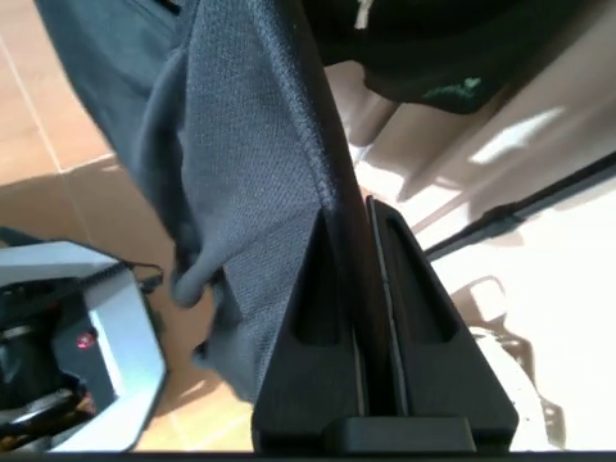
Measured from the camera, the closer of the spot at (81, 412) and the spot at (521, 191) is the spot at (521, 191).
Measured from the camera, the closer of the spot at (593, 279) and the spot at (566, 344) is the spot at (593, 279).
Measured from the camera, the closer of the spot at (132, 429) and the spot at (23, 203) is the spot at (132, 429).
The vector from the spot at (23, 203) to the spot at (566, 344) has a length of 135.6 cm.
